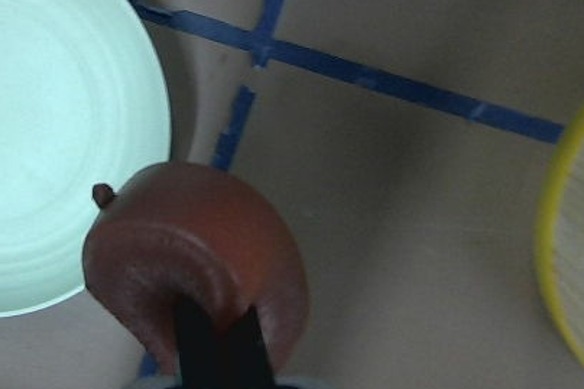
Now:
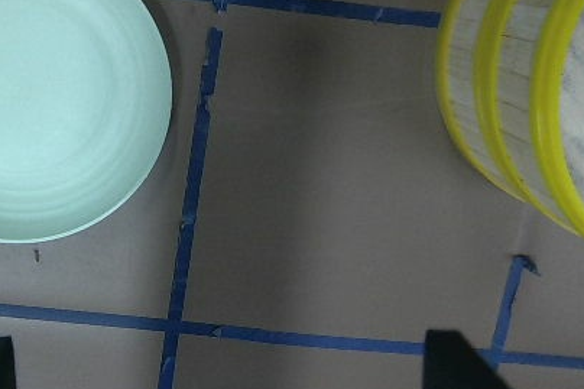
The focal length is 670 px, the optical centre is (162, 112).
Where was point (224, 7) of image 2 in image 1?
[265, 63]
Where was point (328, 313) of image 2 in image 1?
out of view
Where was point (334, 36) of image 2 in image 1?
[407, 130]
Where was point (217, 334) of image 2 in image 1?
out of view
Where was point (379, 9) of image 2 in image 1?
[479, 104]
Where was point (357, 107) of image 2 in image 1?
[420, 230]
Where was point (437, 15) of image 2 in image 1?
[558, 127]
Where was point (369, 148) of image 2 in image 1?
[426, 286]
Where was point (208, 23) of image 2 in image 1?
[239, 79]
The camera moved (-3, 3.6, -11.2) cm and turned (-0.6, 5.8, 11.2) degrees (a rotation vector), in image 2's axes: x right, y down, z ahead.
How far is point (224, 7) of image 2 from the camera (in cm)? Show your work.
Same point in image 1: (265, 63)
Lens distortion: small
With the camera's turn undone = (265, 63) rotated by (0.6, -5.8, -11.2) degrees = (185, 44)
Shift in x = 185 - 224 = -39 px
Pixels from centre = 185 - 162 = 23 px
Depth = (focal length * move right - pixels from centre * move ahead) / shift = (670 * (-3) - 23 * (-11.2)) / (-39) = (-2010 - (-257.6)) / (-39) = -1752.4 / (-39) = 44.9 cm
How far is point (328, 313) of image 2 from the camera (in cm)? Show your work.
Same point in image 1: out of view, so can't triangulate
Estimated depth: about 49.2 cm
